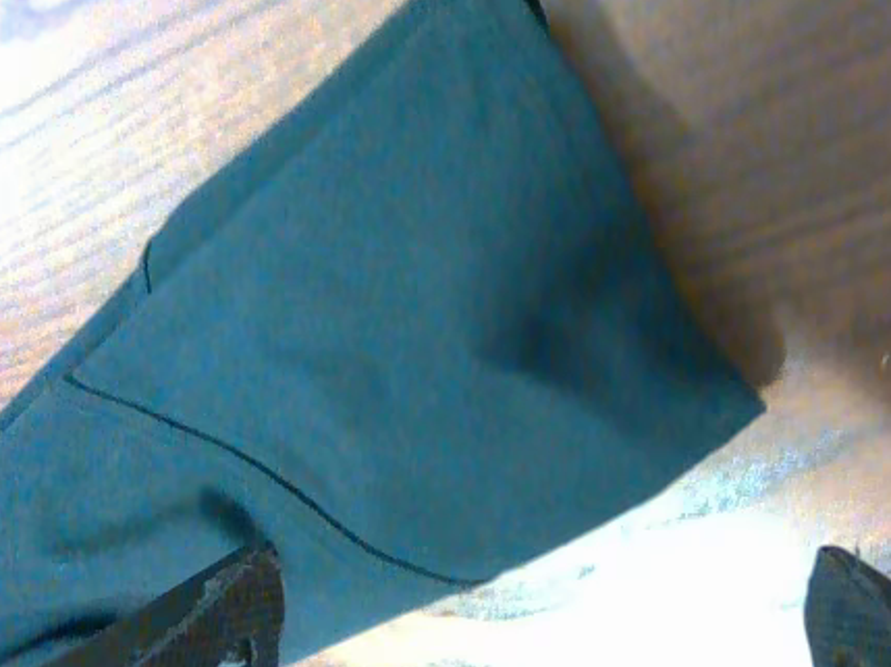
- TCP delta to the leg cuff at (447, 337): Left by 24 mm, up by 6 mm, forward by 79 mm.
